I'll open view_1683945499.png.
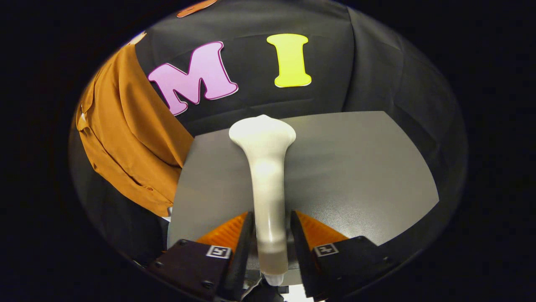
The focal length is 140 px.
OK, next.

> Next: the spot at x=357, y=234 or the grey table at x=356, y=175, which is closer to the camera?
the spot at x=357, y=234
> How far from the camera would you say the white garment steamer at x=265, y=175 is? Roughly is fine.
7 in
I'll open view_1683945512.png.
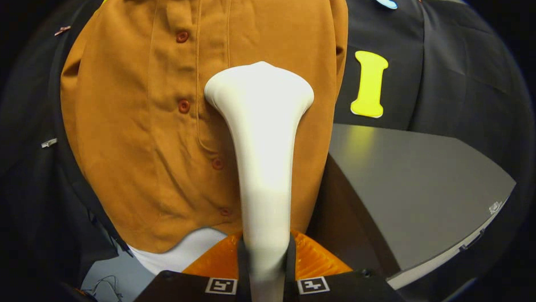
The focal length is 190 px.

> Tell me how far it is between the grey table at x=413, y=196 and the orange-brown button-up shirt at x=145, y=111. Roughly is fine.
12 in
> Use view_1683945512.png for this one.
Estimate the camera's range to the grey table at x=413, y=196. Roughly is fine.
5 in
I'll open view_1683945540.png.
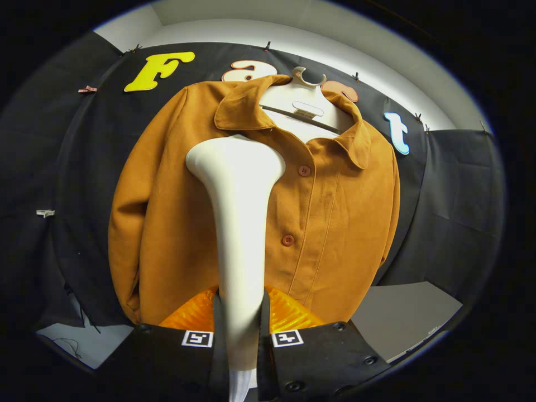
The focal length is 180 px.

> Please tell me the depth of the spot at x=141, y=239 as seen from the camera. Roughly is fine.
7 in
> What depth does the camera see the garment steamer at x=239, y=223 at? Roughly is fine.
5 in
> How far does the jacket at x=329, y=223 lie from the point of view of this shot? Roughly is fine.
9 in
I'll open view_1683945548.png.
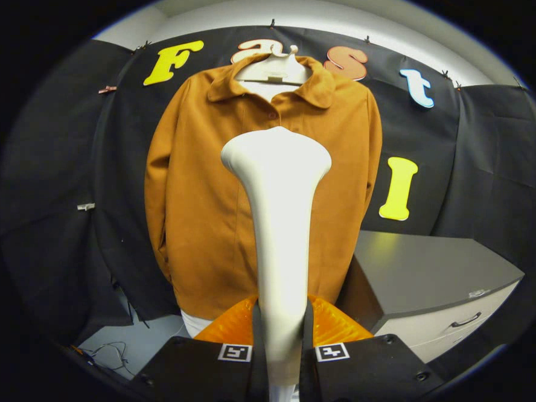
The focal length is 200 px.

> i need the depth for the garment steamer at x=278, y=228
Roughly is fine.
5 in
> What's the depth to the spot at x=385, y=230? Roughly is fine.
30 in
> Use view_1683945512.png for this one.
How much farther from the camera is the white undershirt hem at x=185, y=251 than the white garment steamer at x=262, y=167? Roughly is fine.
5 in
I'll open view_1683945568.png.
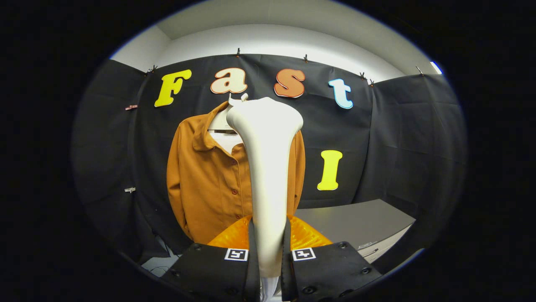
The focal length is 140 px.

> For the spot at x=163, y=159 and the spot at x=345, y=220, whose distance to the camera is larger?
the spot at x=163, y=159
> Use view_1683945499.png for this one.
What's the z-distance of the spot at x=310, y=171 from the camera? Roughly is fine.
8 in
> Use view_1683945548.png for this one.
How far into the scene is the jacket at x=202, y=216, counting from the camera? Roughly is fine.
13 in
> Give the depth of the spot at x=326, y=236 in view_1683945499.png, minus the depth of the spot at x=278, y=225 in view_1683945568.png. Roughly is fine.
-1 in
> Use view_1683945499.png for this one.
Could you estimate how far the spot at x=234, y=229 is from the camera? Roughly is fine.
4 in
